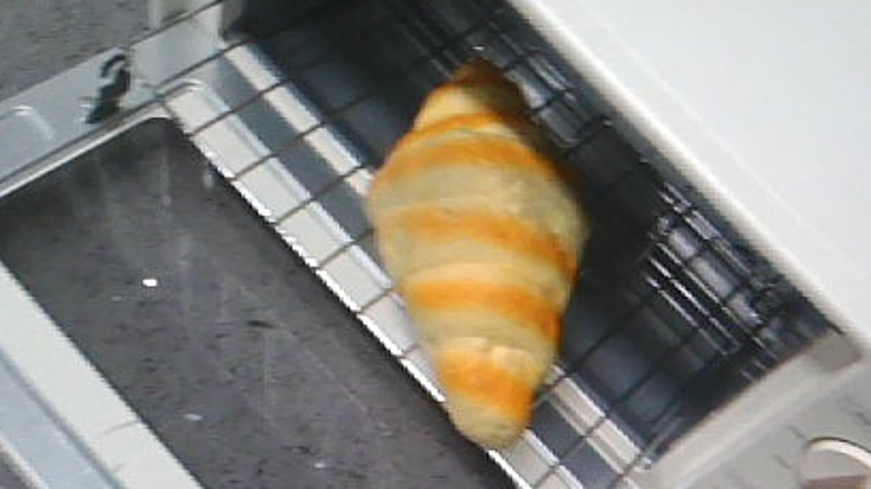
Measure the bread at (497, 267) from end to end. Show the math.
Physical size ≈ 11.5 cm
Edge pixels: (425, 101), (544, 375)
Apparent size = √((544 − 425)² + (375 − 101)²) = 299 px
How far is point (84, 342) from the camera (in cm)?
41.0
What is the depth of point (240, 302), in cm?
44.3
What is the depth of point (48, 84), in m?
0.413
